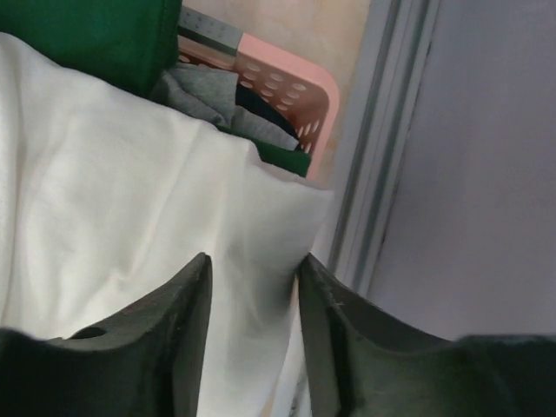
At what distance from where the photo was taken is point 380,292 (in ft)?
1.124

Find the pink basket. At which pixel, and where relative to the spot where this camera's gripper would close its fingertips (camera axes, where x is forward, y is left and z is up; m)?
[301, 86], offset (0.076, -0.023, 0.094)

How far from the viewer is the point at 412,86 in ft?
1.122

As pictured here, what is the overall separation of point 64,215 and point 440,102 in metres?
0.297

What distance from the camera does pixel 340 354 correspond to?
0.230 ft

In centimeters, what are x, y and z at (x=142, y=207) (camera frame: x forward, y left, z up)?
(16.4, 6.0, 0.1)

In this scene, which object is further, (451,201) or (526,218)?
(451,201)

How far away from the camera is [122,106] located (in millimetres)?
166

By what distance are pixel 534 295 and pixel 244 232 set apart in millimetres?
162

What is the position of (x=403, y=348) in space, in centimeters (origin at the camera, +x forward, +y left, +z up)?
(6.3, -2.1, -2.3)

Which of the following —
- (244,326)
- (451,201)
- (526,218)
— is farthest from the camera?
(451,201)

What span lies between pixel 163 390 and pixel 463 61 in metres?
0.326

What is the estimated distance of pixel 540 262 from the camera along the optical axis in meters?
0.200

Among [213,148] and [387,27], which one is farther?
[387,27]

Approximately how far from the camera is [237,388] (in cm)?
15.7

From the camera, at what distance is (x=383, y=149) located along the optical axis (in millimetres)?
338

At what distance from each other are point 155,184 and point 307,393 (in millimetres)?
270

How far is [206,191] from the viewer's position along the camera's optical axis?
160 millimetres
